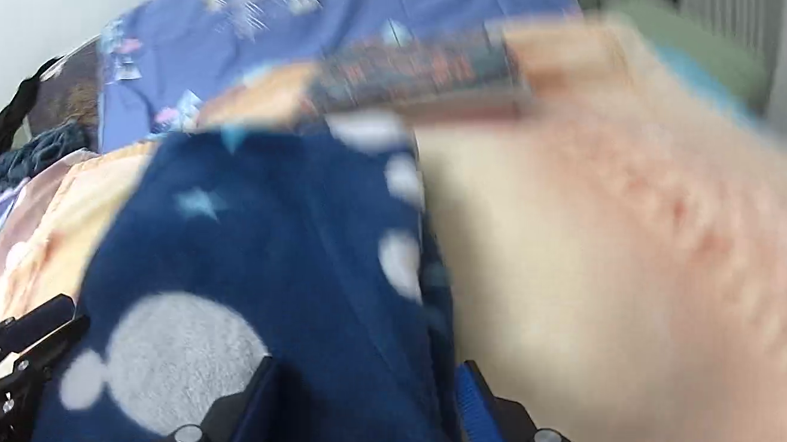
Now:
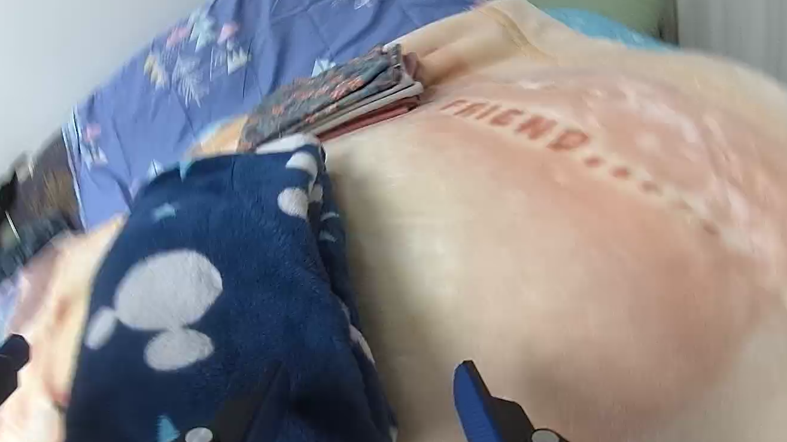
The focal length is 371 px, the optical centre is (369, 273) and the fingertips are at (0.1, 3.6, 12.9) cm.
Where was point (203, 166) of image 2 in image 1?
[260, 144]
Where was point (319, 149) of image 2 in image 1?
[414, 145]
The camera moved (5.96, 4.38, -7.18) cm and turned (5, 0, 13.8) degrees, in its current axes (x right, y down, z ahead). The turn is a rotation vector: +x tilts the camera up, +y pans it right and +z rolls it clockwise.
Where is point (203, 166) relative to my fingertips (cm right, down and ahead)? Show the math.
Match in image 1: (260, 144)
Lens distortion: too large to triangulate
Depth ~ 28.0 cm
Right of the camera ~ -14.0 cm
Down from the camera ~ -9.0 cm
Offset = (right, down, depth) - fingertips = (-14.0, -9.0, 28.0) - (0.1, 3.6, 12.9) = (-14.1, -12.6, 15.1) cm
Between the fingers? no
